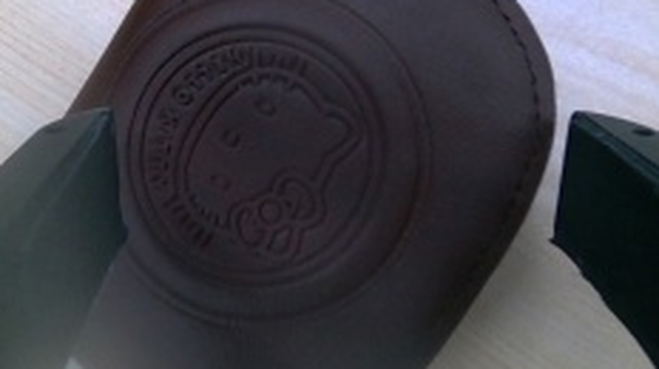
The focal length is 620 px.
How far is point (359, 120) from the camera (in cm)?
11.3
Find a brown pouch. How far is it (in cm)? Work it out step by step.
Pixel: (322, 72)
Opposite edges: (100, 64), (473, 297)
Span in pixels = √((473 − 100)² + (297 − 64)²) = 440 px
True span ≈ 8.5 cm
Depth = focal length × true span / span in pixels = 620 × 8.5 / 440 = 12.0 cm
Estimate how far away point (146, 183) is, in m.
0.120
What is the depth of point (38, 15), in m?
0.152
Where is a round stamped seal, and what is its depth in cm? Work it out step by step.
Pixel: (274, 143)
Opposite edges: (124, 164), (420, 134)
Span in pixels = √((420 − 124)² + (164 − 134)²) = 298 px
True span ≈ 5.7 cm
Depth = focal length × true span / span in pixels = 620 × 5.7 / 298 = 11.9 cm
